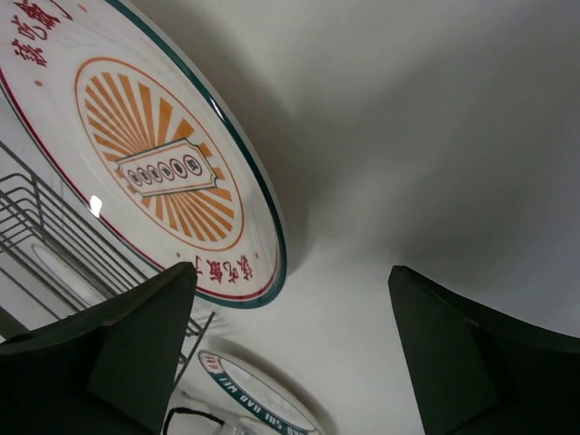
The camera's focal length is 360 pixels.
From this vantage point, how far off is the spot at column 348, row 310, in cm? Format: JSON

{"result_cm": 19.0}

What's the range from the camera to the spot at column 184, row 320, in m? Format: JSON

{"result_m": 0.138}

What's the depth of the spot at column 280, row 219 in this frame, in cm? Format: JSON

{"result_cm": 13.9}

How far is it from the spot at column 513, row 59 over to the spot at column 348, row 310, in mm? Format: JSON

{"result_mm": 141}

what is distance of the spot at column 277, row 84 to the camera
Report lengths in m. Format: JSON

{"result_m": 0.120}

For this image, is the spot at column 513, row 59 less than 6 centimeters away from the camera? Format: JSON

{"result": false}

